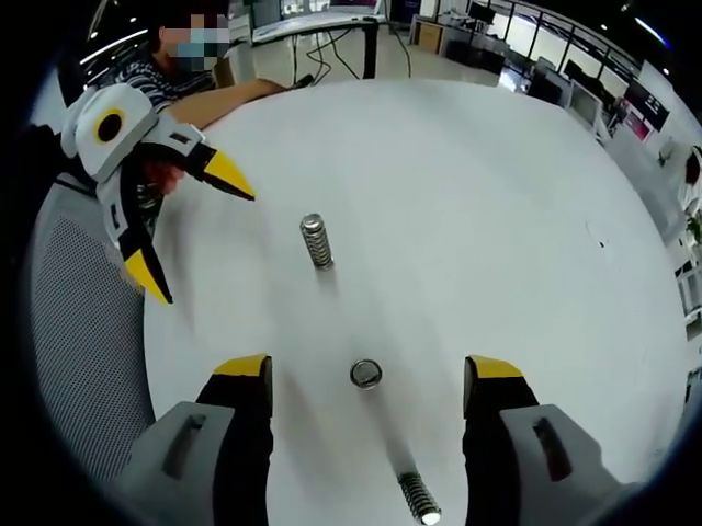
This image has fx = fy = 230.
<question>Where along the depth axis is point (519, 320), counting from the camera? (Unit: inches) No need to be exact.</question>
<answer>6 inches, roughly.</answer>
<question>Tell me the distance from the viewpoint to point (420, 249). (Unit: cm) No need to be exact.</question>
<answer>The camera is 20 centimetres from point (420, 249).</answer>
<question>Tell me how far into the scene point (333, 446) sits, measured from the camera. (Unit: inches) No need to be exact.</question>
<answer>It's 5 inches away.</answer>
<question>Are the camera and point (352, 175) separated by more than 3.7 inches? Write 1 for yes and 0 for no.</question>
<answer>1</answer>
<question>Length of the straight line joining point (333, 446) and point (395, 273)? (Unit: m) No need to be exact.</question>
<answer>Best guess: 0.14 metres.</answer>
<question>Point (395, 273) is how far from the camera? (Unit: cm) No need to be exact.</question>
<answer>Maybe 18 centimetres.</answer>
